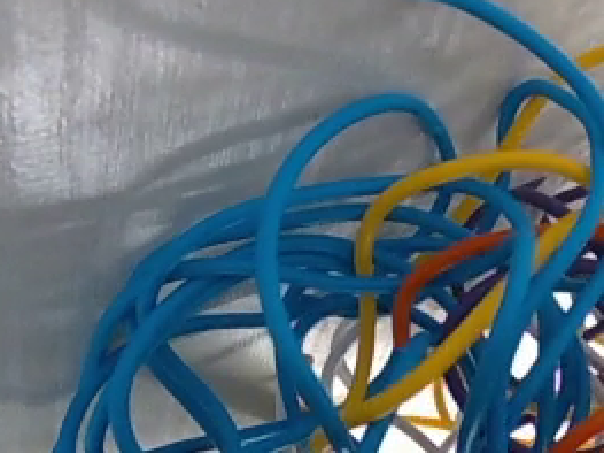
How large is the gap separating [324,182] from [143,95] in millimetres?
29

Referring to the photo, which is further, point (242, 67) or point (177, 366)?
point (177, 366)

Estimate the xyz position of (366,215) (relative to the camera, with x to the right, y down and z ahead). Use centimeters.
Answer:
(0.7, -0.1, 10.5)

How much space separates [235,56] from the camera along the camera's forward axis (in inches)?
3.32

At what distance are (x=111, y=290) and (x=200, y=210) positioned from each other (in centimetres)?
1.3

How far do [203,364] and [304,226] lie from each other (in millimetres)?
25

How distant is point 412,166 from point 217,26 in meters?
0.04

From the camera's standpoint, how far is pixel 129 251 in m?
0.10

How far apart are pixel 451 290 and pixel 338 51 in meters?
0.04

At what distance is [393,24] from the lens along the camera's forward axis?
0.09m

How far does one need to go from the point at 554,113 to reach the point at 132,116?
5.9cm

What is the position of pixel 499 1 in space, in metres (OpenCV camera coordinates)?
(0.020, -0.023, 0.095)

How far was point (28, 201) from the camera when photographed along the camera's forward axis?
86 millimetres

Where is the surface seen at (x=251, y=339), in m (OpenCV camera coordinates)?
(-0.007, 0.015, 0.123)

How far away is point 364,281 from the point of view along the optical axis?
105 millimetres

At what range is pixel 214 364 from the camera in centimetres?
12.3

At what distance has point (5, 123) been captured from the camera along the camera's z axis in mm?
78

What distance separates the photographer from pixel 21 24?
0.07 m

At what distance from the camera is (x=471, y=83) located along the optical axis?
10.4 cm
